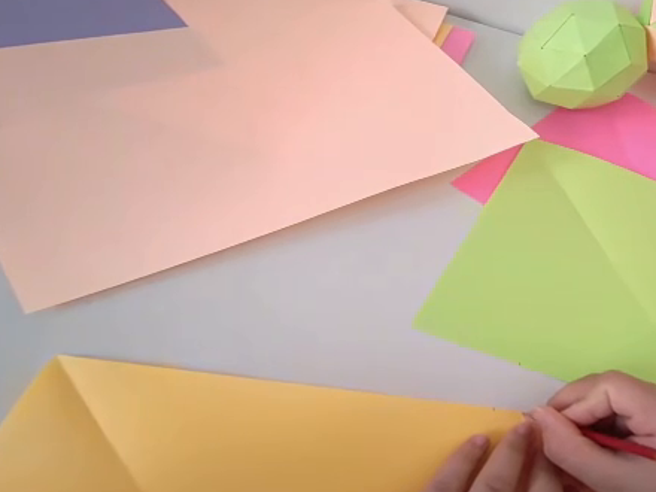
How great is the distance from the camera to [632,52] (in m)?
0.275

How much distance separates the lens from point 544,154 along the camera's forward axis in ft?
1.050

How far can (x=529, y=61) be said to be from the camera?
0.306 metres

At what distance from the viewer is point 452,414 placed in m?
0.242

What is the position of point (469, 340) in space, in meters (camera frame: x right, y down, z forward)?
(0.077, 0.072, 0.262)

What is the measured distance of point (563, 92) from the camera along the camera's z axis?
300 mm

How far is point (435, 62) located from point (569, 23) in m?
0.098

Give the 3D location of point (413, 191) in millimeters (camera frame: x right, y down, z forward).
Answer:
(55, -48, 315)

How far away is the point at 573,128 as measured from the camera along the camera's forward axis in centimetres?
33.1

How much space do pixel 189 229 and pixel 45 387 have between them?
0.366 feet

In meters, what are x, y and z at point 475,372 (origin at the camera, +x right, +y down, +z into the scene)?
(0.078, 0.093, 0.252)

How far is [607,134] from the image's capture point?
328 millimetres

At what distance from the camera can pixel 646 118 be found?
336 millimetres

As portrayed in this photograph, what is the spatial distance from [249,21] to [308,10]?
0.152 feet

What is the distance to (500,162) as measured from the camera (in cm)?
31.9
